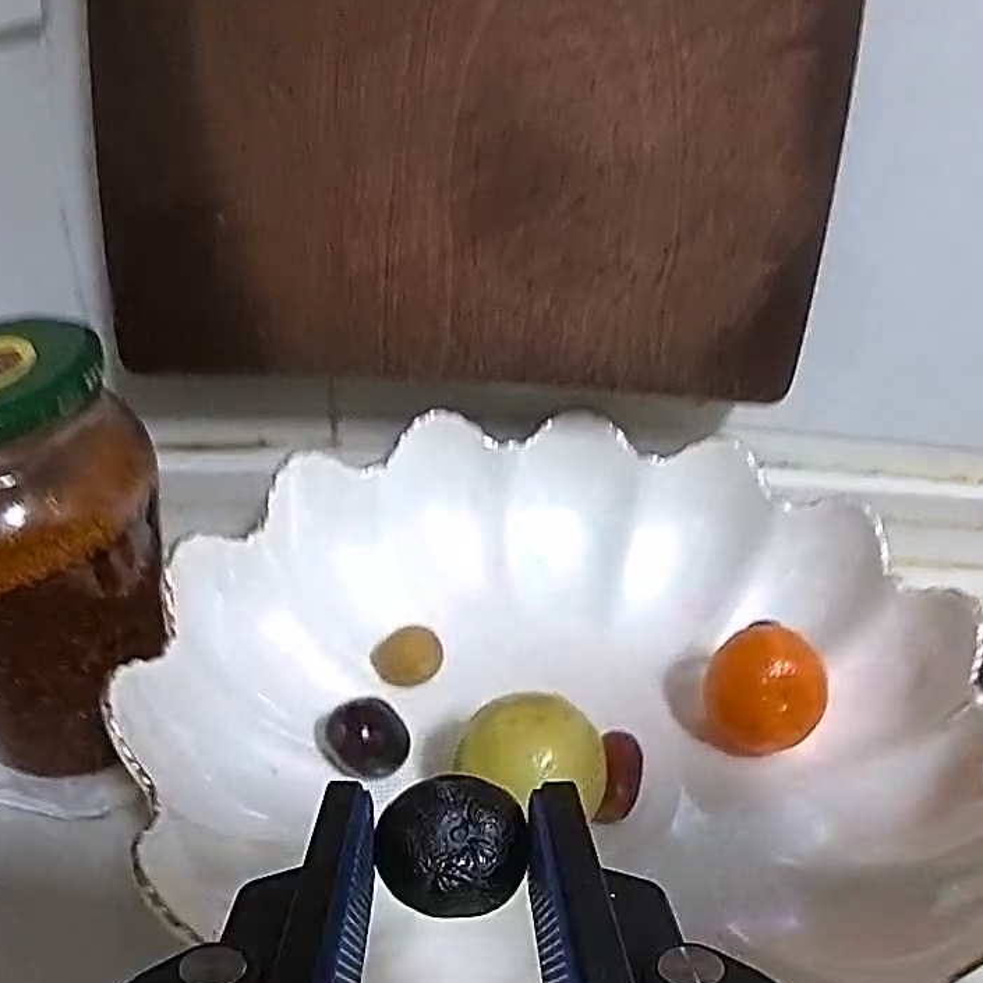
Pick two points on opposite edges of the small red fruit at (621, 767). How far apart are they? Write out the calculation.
Real span ≈ 3.0 cm
Endpoints: (617, 821), (625, 733)
Apparent span = √((625 − 617)² + (821 − 733)²) = 88 px
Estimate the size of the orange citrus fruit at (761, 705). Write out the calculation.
Real span ≈ 4.8 cm
Endpoints: (754, 758), (773, 622)
Apparent span = √((773 − 754)² + (758 − 622)²) = 137 px
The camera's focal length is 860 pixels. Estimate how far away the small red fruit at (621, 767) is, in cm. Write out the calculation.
Distance from the camera = focal length × real span ÷ apparent span = 860 × 3.0 ÷ 88 = 29.3 cm
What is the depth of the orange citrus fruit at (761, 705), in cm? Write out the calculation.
Distance from the camera = focal length × real span ÷ apparent span = 860 × 4.8 ÷ 137 = 30.1 cm
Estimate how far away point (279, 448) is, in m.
0.380
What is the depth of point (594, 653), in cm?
33.7
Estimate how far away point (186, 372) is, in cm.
31.9
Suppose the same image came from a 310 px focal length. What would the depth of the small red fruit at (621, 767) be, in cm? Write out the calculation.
Distance from the camera = focal length × real span ÷ apparent span = 310 × 3.0 ÷ 88 = 10.6 cm
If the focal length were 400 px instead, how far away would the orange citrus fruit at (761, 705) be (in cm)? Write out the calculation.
Distance from the camera = focal length × real span ÷ apparent span = 400 × 4.8 ÷ 137 = 14.0 cm
